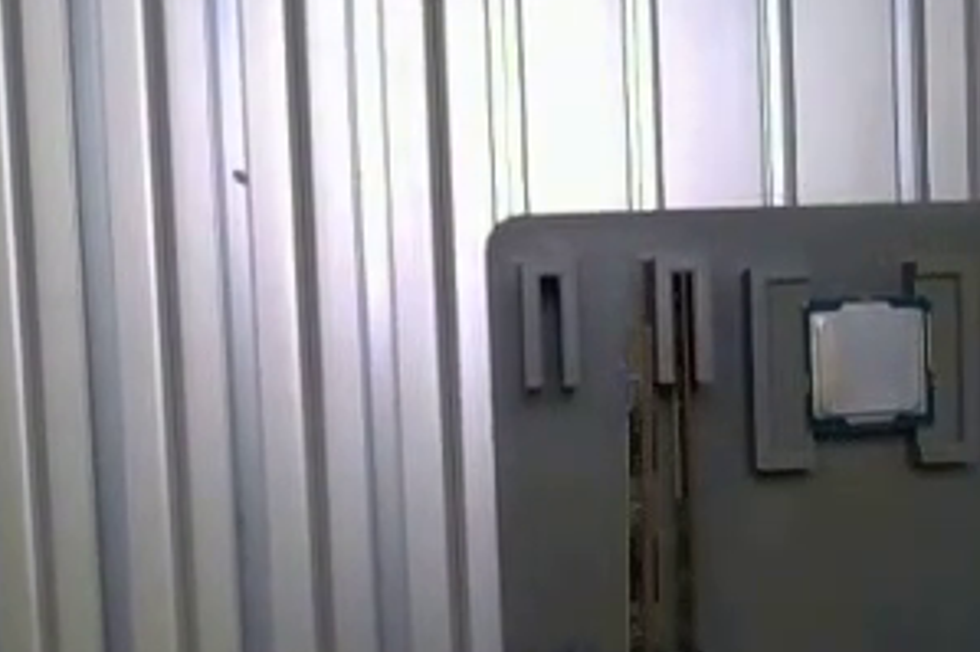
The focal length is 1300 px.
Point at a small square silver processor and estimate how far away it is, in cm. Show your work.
Pixel: (870, 381)
Endpoints: (870, 299), (870, 430)
Apparent size = 430 - 299 = 131 px
Physical size ≈ 3.6 cm
Distance from the camera = focal length × physical size / apparent size = 1300 × 3.6 / 131 = 35.7 cm
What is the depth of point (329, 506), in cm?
37.7
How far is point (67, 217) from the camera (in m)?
0.368
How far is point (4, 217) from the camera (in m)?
0.367
